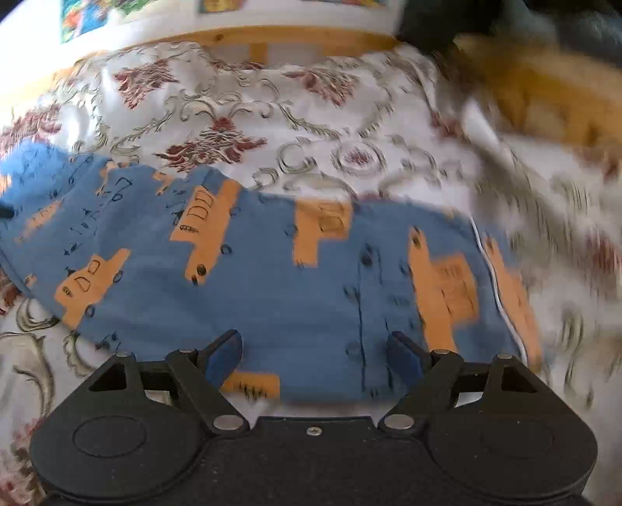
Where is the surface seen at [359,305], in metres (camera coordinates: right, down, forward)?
(0.026, 0.021, 0.168)

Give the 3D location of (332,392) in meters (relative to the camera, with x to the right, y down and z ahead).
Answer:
(0.008, 0.059, 0.129)

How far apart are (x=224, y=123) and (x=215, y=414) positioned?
1.514ft

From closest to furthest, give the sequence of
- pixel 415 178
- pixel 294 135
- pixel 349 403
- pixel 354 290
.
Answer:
pixel 349 403
pixel 354 290
pixel 415 178
pixel 294 135

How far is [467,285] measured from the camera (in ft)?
0.550

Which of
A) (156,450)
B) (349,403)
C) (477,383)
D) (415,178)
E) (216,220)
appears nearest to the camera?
(156,450)

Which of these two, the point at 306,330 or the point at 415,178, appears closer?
the point at 306,330

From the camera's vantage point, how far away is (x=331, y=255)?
0.647 feet

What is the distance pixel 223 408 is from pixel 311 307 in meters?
0.108

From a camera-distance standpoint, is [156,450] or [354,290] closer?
[156,450]

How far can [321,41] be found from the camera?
0.590 m

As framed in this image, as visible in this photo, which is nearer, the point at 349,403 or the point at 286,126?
the point at 349,403

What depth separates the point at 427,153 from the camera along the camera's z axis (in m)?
0.331

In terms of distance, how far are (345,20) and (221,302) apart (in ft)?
2.722

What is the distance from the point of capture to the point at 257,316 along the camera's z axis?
0.526 feet

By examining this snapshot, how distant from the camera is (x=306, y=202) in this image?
221 millimetres

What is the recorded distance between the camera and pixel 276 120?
1.382 feet

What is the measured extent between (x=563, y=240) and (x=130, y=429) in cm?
26.5

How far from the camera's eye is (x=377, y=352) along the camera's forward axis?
14.3 cm

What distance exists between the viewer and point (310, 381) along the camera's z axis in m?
0.132

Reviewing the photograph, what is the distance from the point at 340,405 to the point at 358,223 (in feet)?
0.434

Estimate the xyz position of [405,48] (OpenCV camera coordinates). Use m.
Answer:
(0.204, -0.498, 0.490)

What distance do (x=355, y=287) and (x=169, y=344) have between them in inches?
4.51
